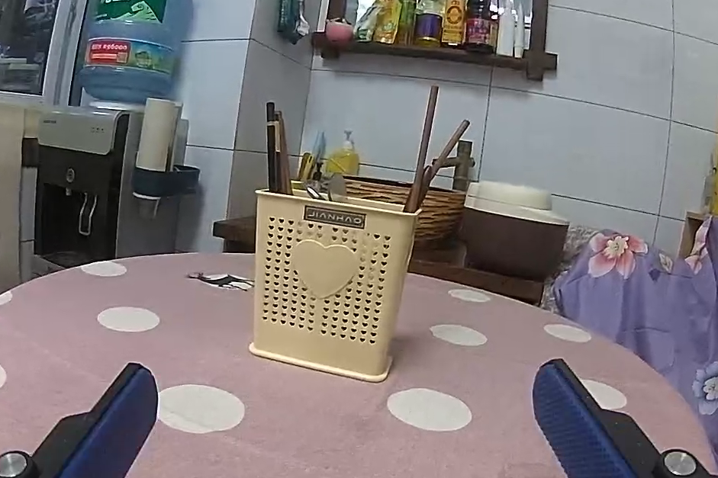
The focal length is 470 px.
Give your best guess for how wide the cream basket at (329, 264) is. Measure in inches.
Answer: 5.2 inches
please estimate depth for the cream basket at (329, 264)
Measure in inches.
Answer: 15.7 inches
